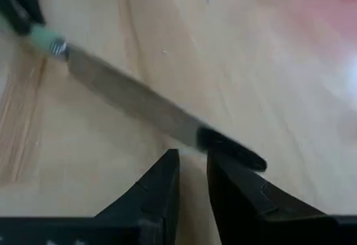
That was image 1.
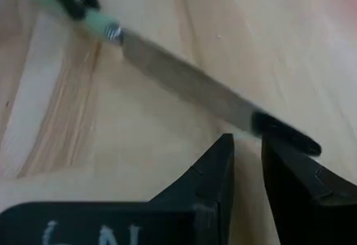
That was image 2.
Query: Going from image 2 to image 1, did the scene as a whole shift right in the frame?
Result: No.
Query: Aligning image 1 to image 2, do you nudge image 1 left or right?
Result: Right.
